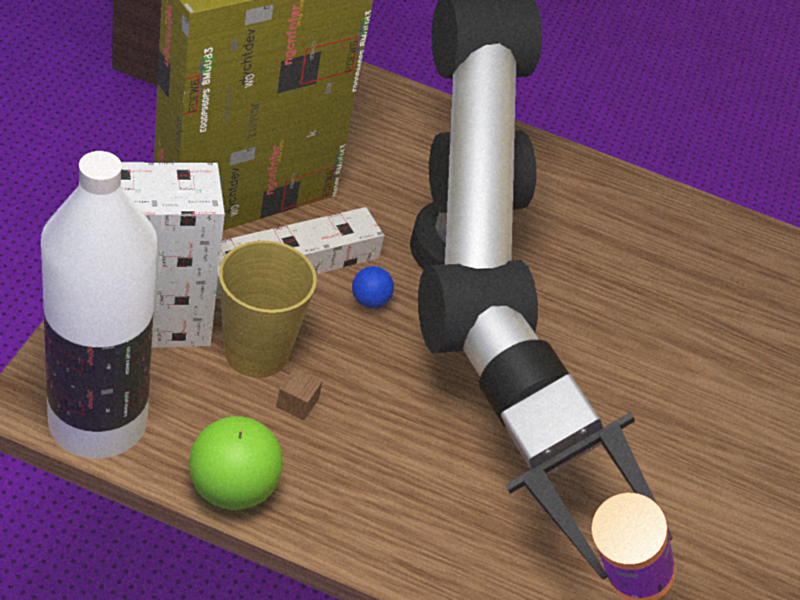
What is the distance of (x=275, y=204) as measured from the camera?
1.382 metres

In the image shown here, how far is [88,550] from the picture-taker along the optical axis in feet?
6.274

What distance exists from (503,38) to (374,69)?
37.0 centimetres

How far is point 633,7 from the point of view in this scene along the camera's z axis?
3.126 metres

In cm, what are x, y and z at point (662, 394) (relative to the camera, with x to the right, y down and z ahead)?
(26.6, 9.6, 132.1)

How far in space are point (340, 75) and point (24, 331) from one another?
42.10 inches

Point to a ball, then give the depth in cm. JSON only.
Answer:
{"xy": [373, 287], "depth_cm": 129.8}

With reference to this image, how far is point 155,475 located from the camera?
1.152 metres

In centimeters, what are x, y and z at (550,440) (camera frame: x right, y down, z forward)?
(12.4, 11.6, 107.4)

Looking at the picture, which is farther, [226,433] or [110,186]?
[226,433]

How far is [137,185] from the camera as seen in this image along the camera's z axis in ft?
3.714

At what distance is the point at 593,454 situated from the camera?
1254 mm

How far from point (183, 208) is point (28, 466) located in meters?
1.003

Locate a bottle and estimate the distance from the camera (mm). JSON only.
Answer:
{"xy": [98, 313], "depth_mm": 1010}

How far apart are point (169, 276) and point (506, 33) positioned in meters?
0.395

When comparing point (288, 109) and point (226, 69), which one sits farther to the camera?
point (288, 109)

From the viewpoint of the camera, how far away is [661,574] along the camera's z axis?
1003 mm

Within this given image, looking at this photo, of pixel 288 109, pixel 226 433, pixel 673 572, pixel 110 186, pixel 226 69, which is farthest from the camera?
pixel 288 109

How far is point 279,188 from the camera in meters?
1.367
